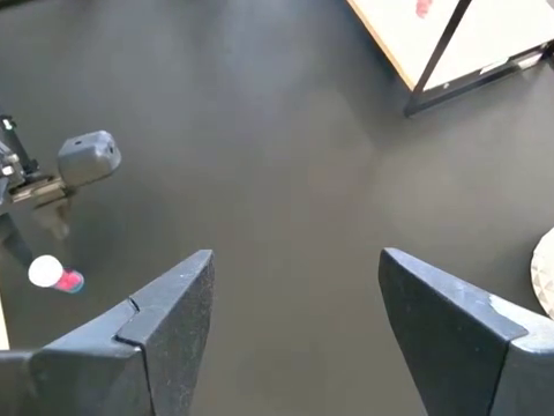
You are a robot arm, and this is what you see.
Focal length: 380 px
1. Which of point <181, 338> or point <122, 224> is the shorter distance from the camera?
point <181, 338>
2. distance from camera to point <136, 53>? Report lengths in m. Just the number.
0.492
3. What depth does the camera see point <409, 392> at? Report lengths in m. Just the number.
0.342
